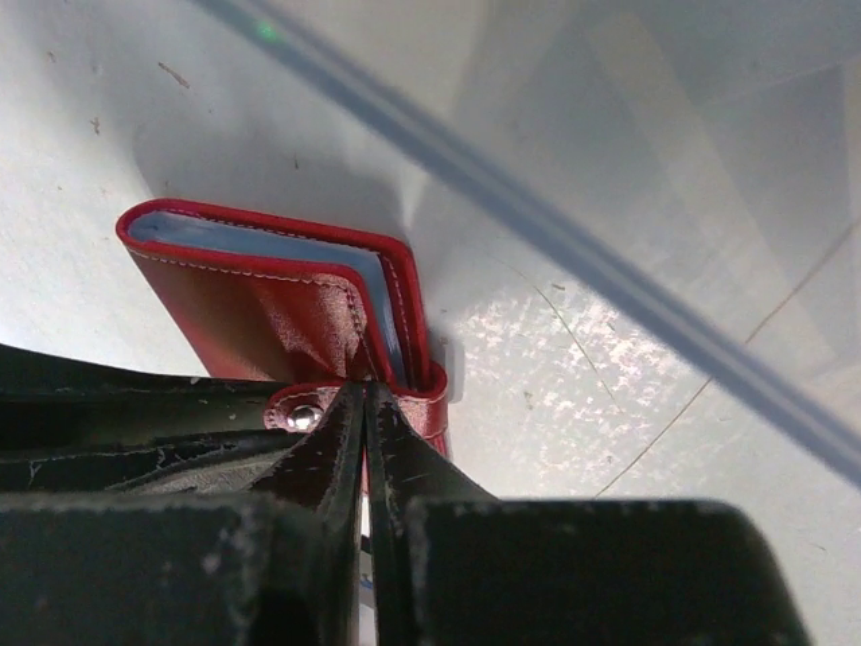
Should the end effector go left or right so it's aligned with the wallet? -> Left.
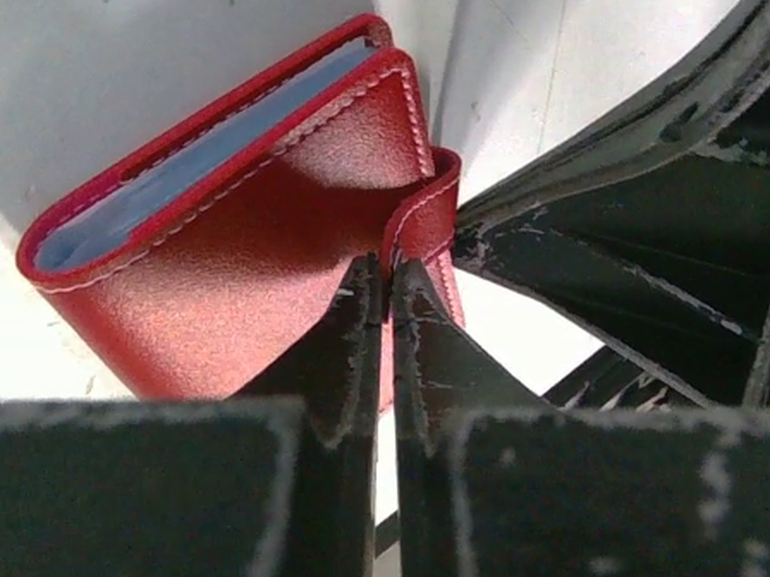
Should the end effector go left or right so it's aligned with the wallet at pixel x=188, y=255? -> Left.
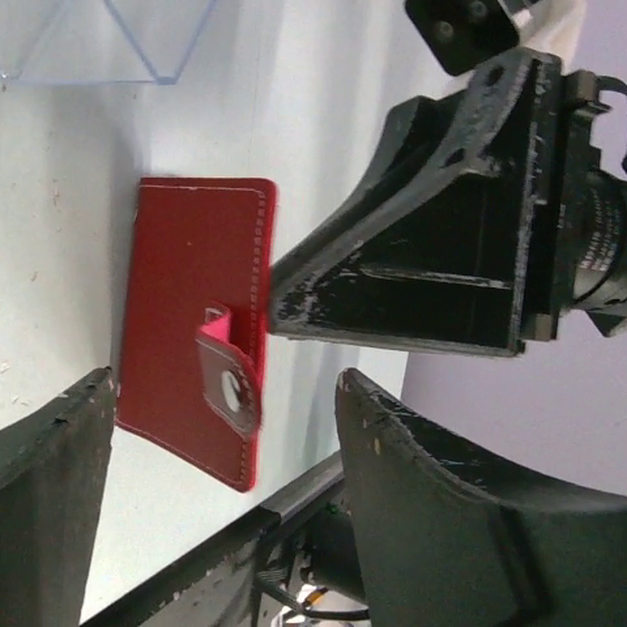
Should the end effector go left or right so it's aligned with the red cover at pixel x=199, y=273? -> Left.
